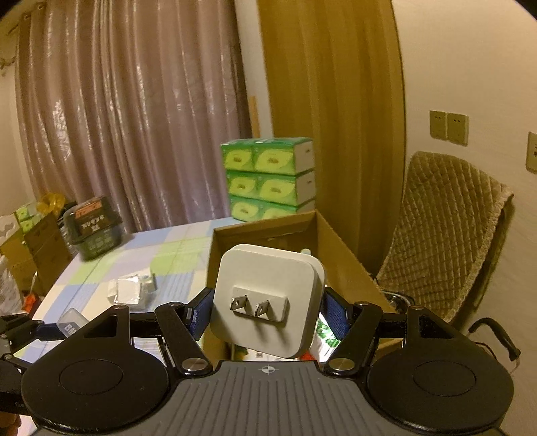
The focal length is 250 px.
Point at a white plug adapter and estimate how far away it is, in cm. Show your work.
Pixel: (269, 291)
Edges: (257, 350), (277, 249)
Apparent span = √((277 - 257)² + (350 - 249)²) = 103 px
Actual span ≈ 5.2 cm
Distance = focal length × actual span / apparent span = 250 × 5.2 / 103 = 12.6 cm
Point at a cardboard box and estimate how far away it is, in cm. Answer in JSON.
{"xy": [302, 230], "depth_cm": 51.0}
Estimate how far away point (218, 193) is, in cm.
165.7
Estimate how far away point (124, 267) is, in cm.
63.7
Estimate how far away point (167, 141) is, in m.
1.467
